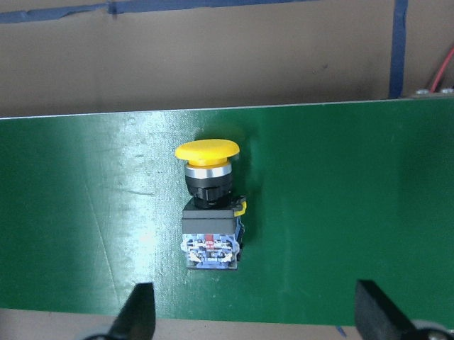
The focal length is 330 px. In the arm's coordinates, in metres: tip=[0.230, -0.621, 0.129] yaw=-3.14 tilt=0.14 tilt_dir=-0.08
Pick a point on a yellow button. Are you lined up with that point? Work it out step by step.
Yellow button: at (206, 152)
Spot straight below the gripper: (259, 246)
Error right in the image: about -0.029 m
Error up in the image: about 0.066 m
Image right, in the arm's axes = (cos(yaw), sin(yaw)) = (cos(-3.14), sin(-3.14)) = (-1.000, -0.002)
Image up, in the arm's axes = (-sin(yaw), cos(yaw)) = (0.002, -1.000)
Move = error right * image right + error up * image up = -0.029 * (-1.000, -0.002) + 0.066 * (0.002, -1.000) = (0.029, -0.066) m
Goal = tip + move = (0.230, -0.621) + (0.029, -0.066) = (0.259, -0.687) m
Distance to move = sqrt(0.029^2 + (-0.066)^2) = 0.072 m
Lined up (within 0.02 m)? 0.072 >= 0.02, so no
